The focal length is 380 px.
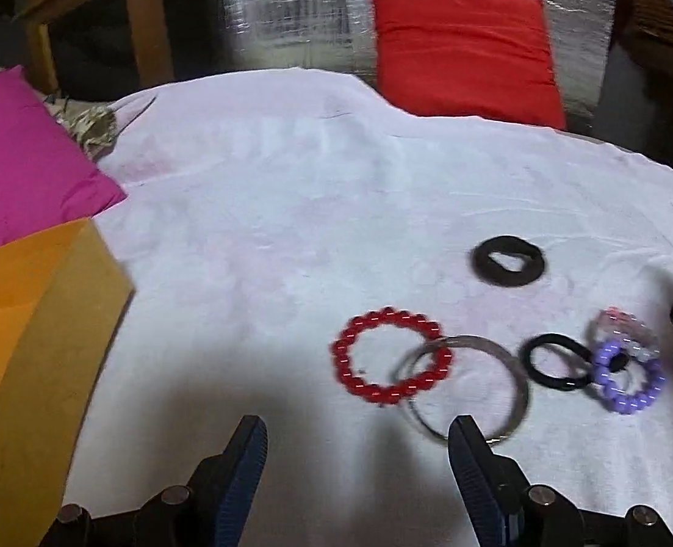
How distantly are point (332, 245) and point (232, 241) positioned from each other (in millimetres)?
79

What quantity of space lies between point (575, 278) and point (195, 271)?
26.4 cm

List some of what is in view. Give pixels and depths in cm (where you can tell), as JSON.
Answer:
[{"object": "red bead bracelet", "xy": [392, 356]}, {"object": "silver bangle", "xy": [467, 390]}, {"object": "pale bed cover", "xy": [263, 213], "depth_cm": 31.3}]

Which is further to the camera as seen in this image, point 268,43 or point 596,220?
point 268,43

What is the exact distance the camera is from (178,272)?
0.843 ft

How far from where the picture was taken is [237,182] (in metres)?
0.382

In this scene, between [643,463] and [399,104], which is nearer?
[643,463]

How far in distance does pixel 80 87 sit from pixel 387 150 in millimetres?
852

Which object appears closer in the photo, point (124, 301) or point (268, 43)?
point (124, 301)

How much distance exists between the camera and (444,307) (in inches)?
8.33

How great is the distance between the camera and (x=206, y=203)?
344mm

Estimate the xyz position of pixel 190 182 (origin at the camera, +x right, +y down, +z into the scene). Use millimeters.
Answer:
(-172, -111, 411)

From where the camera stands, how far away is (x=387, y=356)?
0.622 feet

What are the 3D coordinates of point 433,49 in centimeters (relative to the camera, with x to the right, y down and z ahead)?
(18.9, -47.1, 65.8)

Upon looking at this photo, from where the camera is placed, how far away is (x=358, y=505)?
130 mm

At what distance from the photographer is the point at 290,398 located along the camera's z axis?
0.173 meters

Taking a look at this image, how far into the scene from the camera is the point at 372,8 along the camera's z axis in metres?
0.741

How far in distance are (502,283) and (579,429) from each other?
10.1 centimetres
